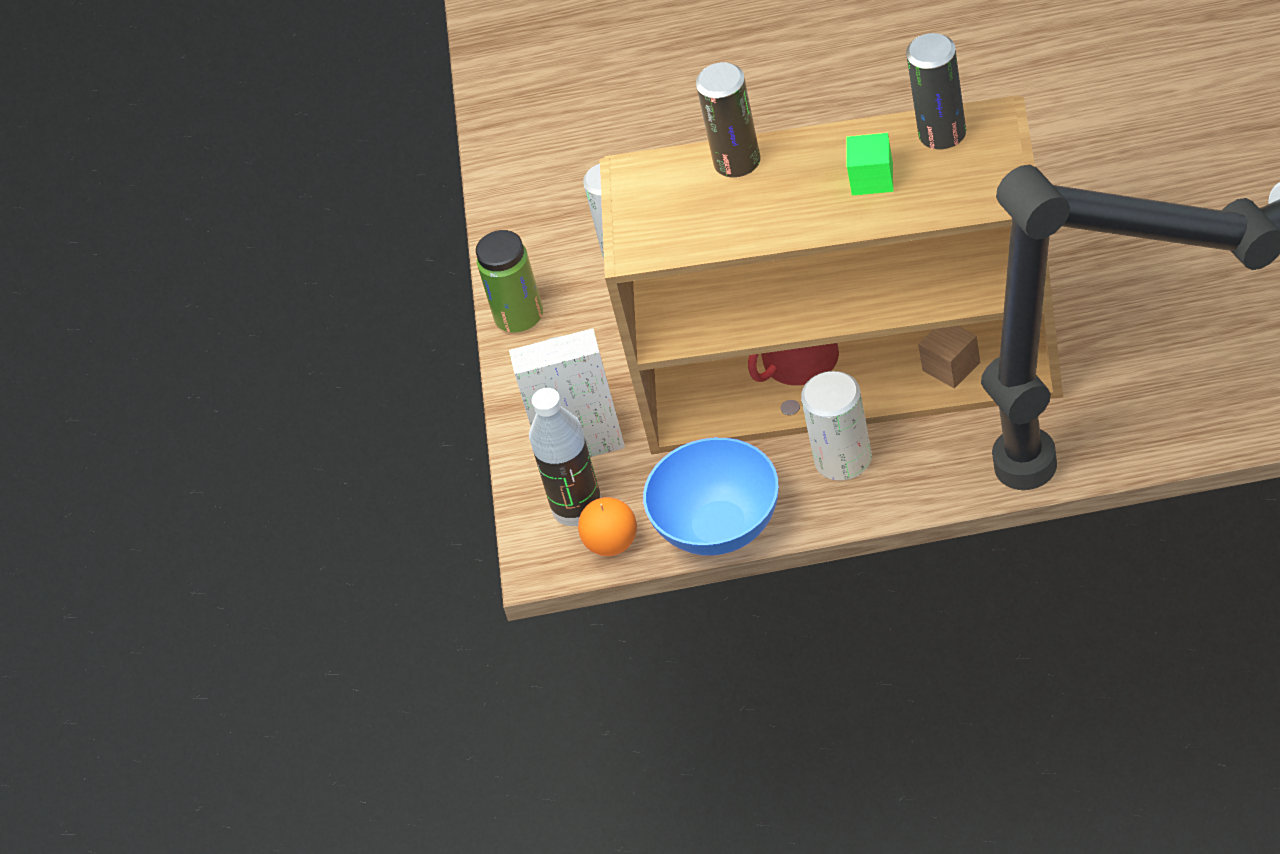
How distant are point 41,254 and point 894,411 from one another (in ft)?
6.69

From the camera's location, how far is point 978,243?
12.486ft

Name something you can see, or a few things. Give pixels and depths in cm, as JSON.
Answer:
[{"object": "can", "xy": [936, 91], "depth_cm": 362.9}, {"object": "bowl", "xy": [711, 495], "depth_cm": 383.5}]

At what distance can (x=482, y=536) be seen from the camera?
4915 millimetres

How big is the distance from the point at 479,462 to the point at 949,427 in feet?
4.27

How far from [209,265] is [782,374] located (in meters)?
1.70

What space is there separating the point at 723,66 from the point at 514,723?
1341mm

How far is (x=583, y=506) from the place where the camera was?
3.83m

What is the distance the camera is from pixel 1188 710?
4.52 m

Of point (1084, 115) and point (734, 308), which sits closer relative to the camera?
point (734, 308)

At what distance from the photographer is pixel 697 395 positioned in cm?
392.7

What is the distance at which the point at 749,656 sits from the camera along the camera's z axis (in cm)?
469.7

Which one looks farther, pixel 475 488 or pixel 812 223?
pixel 475 488

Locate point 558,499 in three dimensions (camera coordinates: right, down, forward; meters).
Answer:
(-0.092, 0.082, 3.814)

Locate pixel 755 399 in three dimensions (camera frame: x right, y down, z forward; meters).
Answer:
(0.134, -0.032, 3.909)

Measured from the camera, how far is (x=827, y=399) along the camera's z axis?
147.40 inches

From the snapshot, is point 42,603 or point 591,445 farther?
point 42,603

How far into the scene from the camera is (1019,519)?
3.77 metres
